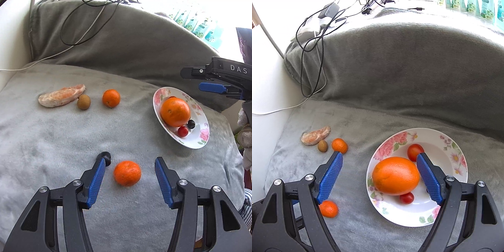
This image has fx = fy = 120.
### How far is the spot at pixel (x=160, y=118) from me, looking through this camera (cm)?
23.4 cm

### Give me the depth of the grey blanket at (x=45, y=145). (in cm)
16.6 cm

### Let me know whether the spot at pixel (x=92, y=61) is farther from the camera than 60 cm.
No

